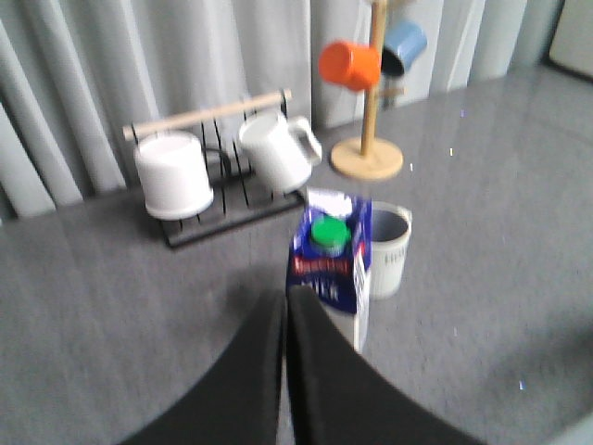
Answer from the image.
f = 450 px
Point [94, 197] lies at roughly 0.775 m from the camera.
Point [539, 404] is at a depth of 0.468 m.
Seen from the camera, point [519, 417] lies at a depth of 0.460 m.
